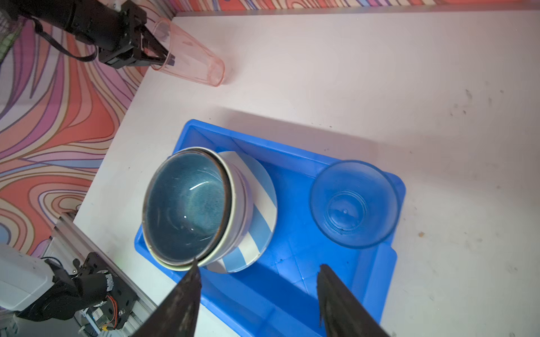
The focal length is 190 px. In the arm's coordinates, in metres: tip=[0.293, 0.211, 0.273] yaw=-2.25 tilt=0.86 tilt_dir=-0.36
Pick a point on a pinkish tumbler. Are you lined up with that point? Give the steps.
Pinkish tumbler: pixel (195, 61)
Where the gripper would land, going straight down: (309, 248)
Error right in the picture: about -0.194 m
Error up in the picture: about 0.351 m
Picture right, in the arm's axes = (cos(yaw), sin(yaw)) = (cos(-2.25), sin(-2.25)) = (-0.628, -0.778)
Picture up, in the arm's axes = (-sin(yaw), cos(yaw)) = (0.778, -0.628)
Move = error right * picture right + error up * picture up = -0.194 * (-0.628, -0.778) + 0.351 * (0.778, -0.628) = (0.395, -0.069) m
Target = tip + move = (0.293, 0.211) + (0.395, -0.069) = (0.688, 0.142) m
Distance to move = sqrt(0.395^2 + (-0.069)^2) = 0.401 m
Lined up (within 0.02 m)? 0.401 >= 0.02, so no
